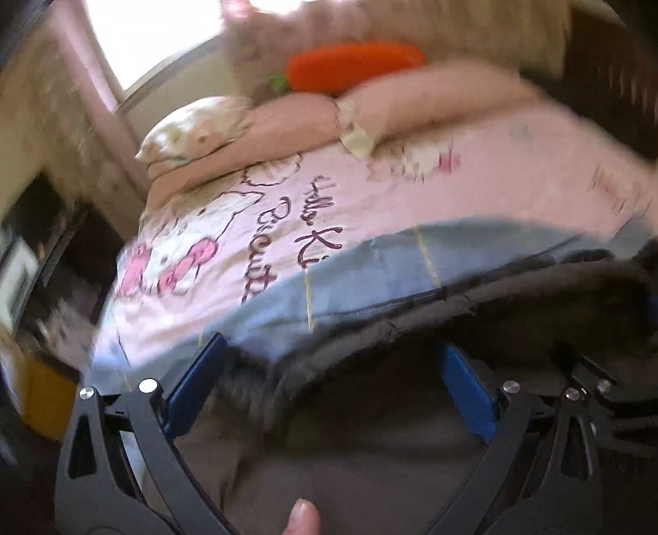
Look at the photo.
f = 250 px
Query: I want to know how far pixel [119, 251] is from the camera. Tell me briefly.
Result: In camera coordinates, pixel [119, 251] has a depth of 111.9 cm.
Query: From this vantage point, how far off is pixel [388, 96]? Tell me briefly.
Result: Along the camera's viewing axis, pixel [388, 96] is 46.8 cm out.
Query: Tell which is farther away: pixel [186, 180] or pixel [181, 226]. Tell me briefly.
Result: Of the pair pixel [186, 180] and pixel [181, 226], the one farther out is pixel [186, 180].
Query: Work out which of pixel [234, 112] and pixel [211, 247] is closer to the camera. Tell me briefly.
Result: Of pixel [211, 247] and pixel [234, 112], the one nearer the lens is pixel [211, 247].
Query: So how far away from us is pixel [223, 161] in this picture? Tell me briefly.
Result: The distance from the camera to pixel [223, 161] is 54.2 cm.
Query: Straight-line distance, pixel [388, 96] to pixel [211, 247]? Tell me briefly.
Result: The distance of pixel [388, 96] from pixel [211, 247] is about 48.4 cm.
